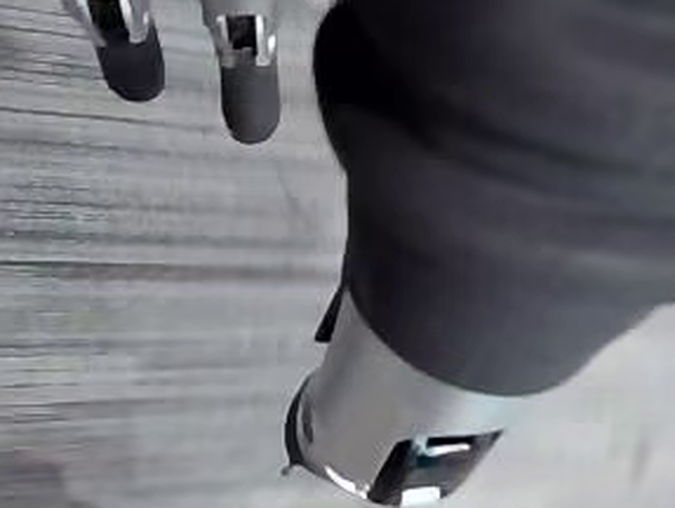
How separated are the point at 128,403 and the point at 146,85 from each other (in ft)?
1.104

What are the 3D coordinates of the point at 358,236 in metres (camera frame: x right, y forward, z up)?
(0.003, 0.101, 0.003)

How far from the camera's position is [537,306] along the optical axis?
9.2cm

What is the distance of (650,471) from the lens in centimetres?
70.7

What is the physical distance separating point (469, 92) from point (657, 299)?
0.120 ft

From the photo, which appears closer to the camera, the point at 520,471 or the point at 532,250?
the point at 532,250

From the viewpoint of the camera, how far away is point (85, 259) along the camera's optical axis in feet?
1.675

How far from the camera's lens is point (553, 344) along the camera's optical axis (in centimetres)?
9.8

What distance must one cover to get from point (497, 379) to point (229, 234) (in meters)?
0.445

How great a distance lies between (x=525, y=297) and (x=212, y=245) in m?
0.462

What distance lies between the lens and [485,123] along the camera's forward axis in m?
0.076

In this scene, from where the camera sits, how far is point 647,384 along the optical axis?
2.278ft

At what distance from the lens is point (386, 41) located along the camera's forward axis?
0.077 meters

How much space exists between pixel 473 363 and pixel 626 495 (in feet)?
2.246

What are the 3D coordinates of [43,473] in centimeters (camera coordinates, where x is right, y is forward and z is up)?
(-21.4, 52.5, -15.9)

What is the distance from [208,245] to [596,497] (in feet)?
1.461

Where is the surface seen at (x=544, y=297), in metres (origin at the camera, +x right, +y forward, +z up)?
(0.026, 0.090, -0.005)

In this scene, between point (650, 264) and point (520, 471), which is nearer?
point (650, 264)

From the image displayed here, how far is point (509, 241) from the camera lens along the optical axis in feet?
0.279

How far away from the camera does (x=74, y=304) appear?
514mm
